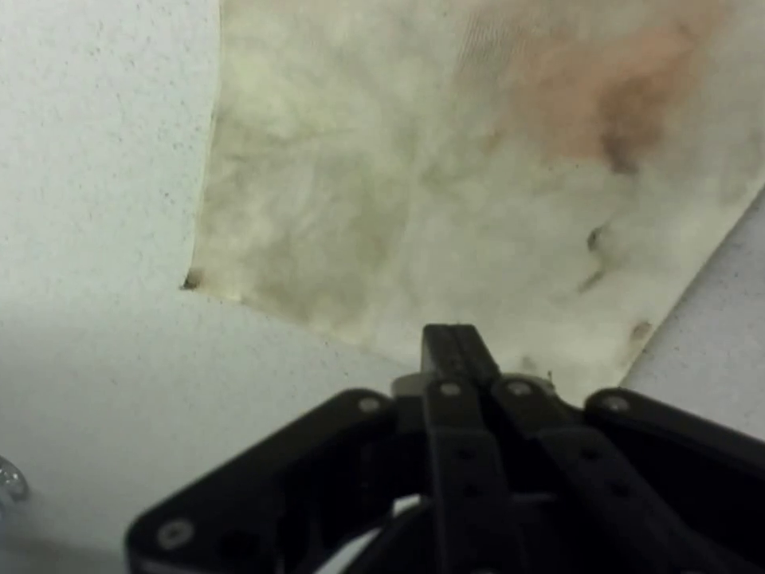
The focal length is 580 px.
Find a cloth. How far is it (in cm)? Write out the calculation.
Position in the image: (399, 174)
Opposite edges: (202, 200), (751, 200)
Apparent size = 751 - 202 = 549 px
Actual size ~ 30.4 cm
Depth = focal length * actual size / apparent size = 580 * 30.4 / 549 = 32.1 cm
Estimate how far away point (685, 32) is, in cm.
26.2
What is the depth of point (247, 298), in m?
0.401
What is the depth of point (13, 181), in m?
0.411
